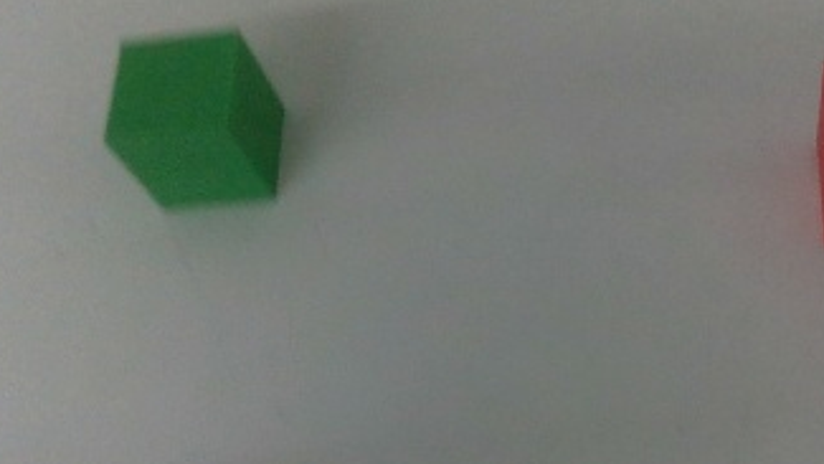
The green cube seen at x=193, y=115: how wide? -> 0.072 meters.
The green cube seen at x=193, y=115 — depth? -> 0.444 meters.
